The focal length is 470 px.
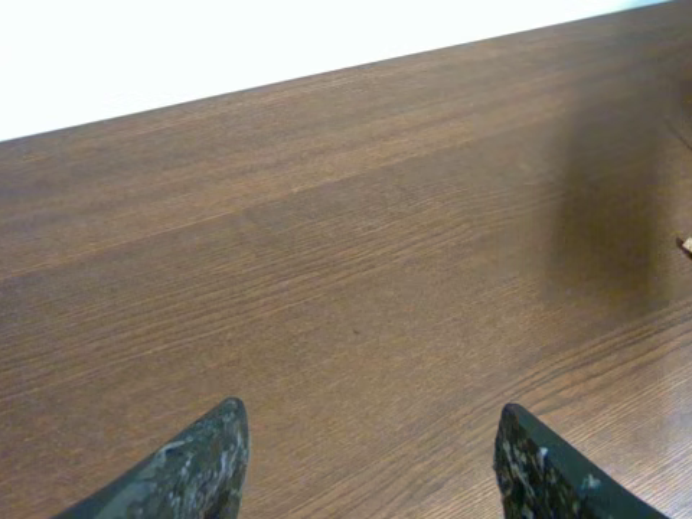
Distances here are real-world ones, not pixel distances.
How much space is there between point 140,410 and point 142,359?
37 mm

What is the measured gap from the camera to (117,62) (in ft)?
1.418

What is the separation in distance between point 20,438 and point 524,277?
403 mm

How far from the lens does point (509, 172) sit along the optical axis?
47.7cm

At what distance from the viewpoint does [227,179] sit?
0.447 m

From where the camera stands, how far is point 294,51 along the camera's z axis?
19.43 inches

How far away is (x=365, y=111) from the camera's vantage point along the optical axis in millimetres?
505

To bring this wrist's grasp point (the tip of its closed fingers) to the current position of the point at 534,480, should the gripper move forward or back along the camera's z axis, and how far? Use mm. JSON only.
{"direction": "back", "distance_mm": 20}

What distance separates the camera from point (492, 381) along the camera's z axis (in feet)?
1.197

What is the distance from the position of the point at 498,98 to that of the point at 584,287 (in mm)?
248

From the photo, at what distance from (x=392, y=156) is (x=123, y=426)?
1.086ft

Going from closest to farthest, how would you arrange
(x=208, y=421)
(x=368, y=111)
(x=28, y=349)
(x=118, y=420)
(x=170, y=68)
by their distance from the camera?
(x=208, y=421), (x=118, y=420), (x=28, y=349), (x=170, y=68), (x=368, y=111)

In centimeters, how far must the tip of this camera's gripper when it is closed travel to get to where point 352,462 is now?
26.0

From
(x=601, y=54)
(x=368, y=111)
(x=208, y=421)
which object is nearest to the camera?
(x=208, y=421)

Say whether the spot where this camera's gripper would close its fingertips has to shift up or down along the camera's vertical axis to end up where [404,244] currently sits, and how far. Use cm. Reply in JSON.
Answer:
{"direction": "up", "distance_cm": 4.8}

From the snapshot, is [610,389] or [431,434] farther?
[610,389]

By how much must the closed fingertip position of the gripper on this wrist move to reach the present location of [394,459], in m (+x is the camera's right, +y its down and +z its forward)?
(0.029, 0.109, 0.238)

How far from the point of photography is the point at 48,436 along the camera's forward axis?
1.082ft

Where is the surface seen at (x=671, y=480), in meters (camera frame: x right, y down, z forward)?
(0.246, 0.168, 0.332)

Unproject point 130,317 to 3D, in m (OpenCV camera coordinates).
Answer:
(-0.166, 0.045, 0.375)

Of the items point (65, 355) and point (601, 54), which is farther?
point (601, 54)

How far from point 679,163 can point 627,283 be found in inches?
7.65

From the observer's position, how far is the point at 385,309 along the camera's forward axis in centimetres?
39.1

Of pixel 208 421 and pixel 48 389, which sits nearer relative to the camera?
pixel 208 421

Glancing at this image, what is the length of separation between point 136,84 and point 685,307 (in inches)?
21.87

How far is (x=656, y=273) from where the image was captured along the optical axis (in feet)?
1.394

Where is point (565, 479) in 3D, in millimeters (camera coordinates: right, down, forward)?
(31, 31, 64)
